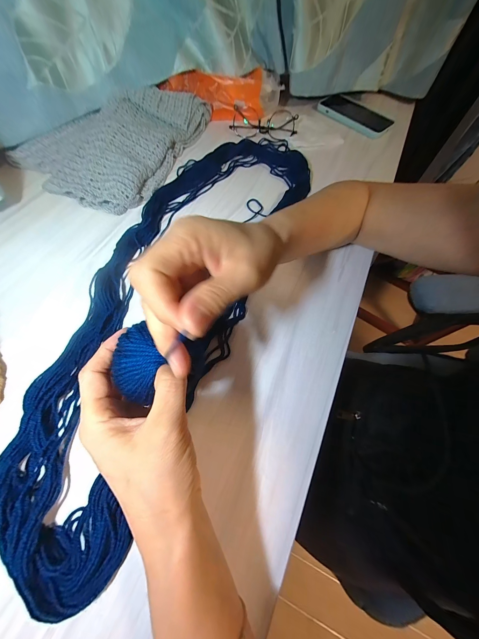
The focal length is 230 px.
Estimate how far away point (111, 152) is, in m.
0.375
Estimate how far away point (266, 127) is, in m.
0.445
